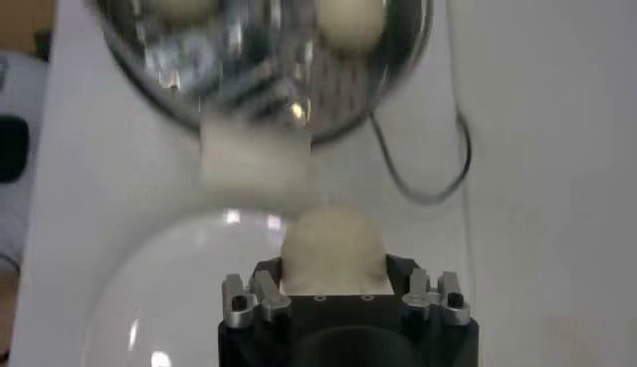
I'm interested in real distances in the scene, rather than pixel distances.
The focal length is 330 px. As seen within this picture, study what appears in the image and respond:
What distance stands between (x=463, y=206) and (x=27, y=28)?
1392 millimetres

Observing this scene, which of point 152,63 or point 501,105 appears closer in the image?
point 152,63

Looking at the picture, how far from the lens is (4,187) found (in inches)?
30.51

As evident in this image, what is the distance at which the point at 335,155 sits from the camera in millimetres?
484

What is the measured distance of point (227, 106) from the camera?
306 mm

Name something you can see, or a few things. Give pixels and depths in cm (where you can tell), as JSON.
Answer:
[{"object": "baozi", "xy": [331, 244]}, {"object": "steamer", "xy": [269, 70], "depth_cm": 32.3}]

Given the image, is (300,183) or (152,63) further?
(152,63)

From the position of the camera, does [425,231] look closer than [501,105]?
Yes

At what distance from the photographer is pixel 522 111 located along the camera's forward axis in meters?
0.586

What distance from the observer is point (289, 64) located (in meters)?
0.330

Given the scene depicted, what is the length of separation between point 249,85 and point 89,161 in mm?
240

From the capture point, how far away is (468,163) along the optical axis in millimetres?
517

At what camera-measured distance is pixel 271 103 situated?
1.045 feet

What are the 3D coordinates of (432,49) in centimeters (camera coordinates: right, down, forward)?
(19.2, -24.2, 56.4)

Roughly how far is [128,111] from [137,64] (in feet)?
0.753

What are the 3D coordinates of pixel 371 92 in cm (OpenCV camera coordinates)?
(5.3, -10.2, 34.5)

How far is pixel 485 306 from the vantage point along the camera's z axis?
499mm

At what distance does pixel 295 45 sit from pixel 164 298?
1.059ft
